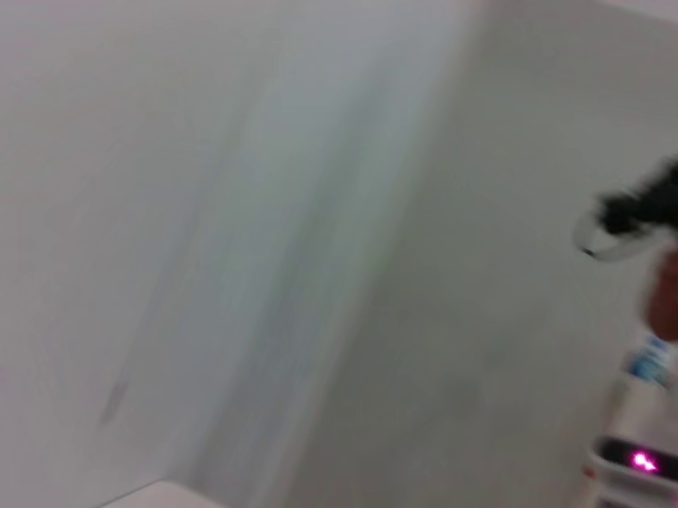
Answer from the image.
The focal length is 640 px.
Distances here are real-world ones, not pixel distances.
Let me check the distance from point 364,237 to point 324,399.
1.5 ft
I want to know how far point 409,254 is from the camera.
5.3 ft
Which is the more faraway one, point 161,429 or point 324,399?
Point 324,399
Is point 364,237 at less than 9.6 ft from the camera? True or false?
True
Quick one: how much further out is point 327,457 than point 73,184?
3.7 ft
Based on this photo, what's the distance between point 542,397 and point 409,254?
1.5 ft
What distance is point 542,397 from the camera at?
5.1 ft
